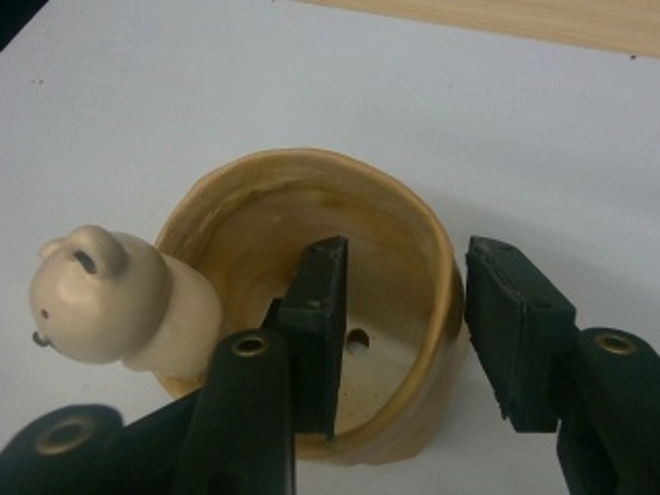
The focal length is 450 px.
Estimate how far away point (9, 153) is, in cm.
27.2
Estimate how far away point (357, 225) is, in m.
0.106
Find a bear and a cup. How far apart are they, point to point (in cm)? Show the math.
Bear: at (102, 300), depth ~ 7.8 cm
Cup: at (242, 190), depth ~ 9.4 cm
Difference across the image ~ 2.9 cm
Depth difference = 9.4 - 7.8 = 1.6 cm
Straight-line distance = sqrt(difference across the image**2 + depth difference**2) = sqrt(2.9**2 + 1.6**2) = 3.3 cm
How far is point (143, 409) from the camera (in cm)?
17.8
